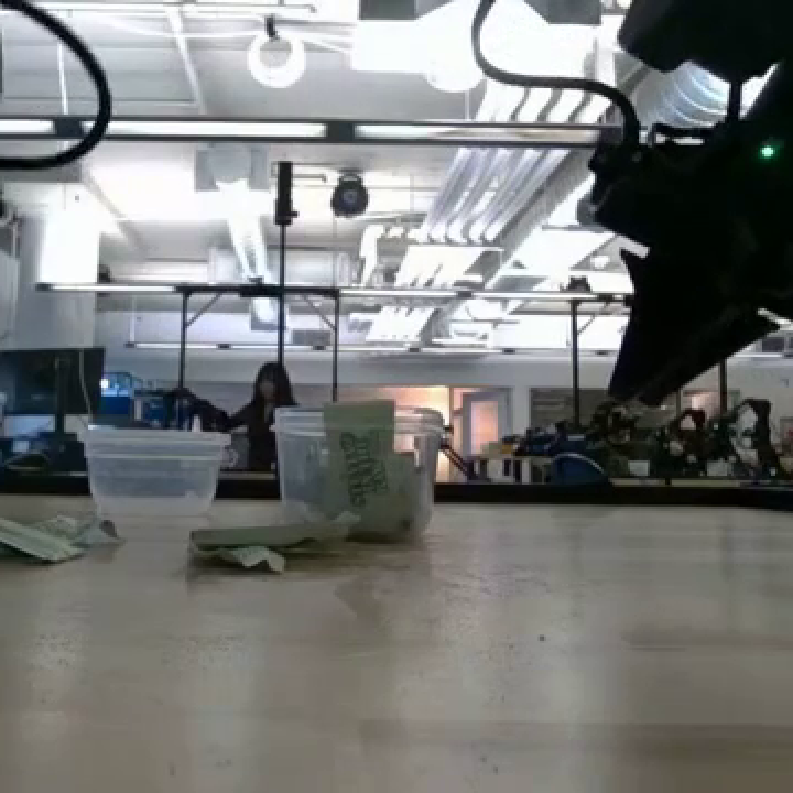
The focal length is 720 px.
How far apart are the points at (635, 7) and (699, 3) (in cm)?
4.1
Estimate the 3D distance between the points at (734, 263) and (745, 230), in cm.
1.7
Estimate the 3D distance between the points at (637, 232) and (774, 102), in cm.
10.4
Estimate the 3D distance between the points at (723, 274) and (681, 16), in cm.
11.5
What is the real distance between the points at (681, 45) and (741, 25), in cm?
2.3
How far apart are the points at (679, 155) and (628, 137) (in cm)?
2.8
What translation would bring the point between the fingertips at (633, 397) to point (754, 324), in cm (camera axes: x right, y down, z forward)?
5.5, -3.9, -2.0
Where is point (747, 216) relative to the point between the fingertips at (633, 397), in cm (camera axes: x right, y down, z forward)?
2.7, -8.6, -6.1
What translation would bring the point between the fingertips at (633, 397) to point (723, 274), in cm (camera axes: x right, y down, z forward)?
-0.8, -5.2, -10.0
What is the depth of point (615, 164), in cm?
37.3
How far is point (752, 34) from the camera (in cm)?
31.1
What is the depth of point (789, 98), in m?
0.331
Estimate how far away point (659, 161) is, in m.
0.367
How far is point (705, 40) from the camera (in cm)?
31.9
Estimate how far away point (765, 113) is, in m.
0.340
